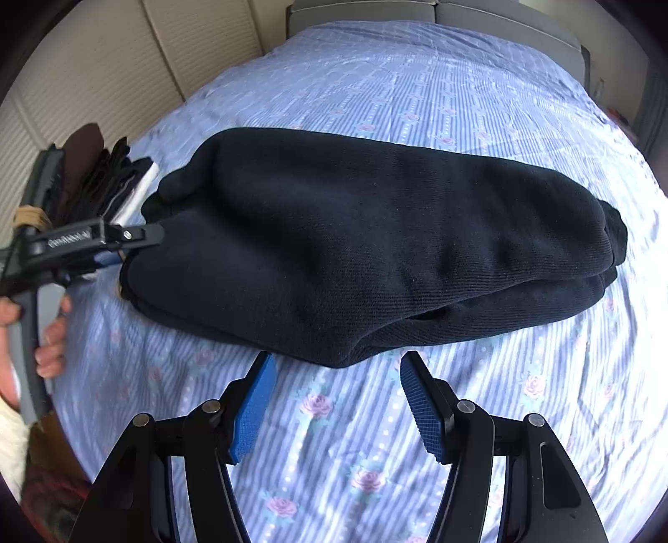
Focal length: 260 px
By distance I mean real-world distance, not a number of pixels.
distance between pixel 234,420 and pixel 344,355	8 cm
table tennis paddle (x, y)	No table tennis paddle in this image
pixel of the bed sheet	376,460
